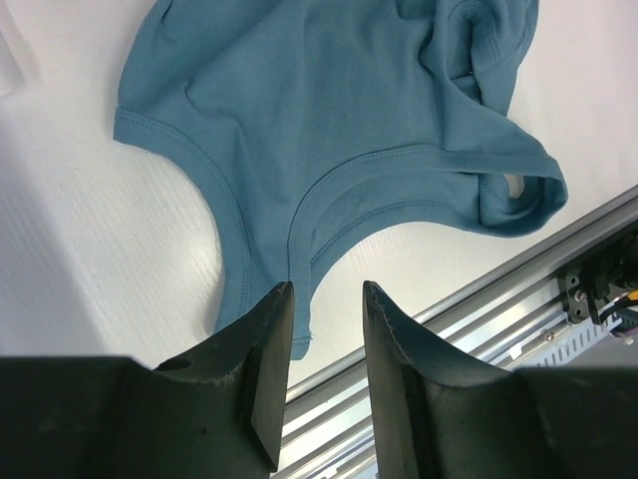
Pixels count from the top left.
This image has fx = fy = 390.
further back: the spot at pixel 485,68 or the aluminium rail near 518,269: the aluminium rail near 518,269
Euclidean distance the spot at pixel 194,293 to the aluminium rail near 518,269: 12 in
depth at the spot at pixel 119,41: 9 in
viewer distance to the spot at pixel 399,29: 10 in
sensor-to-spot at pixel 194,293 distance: 11 in
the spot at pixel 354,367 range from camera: 14 in
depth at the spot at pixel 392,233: 13 in
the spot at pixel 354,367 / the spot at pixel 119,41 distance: 12 in
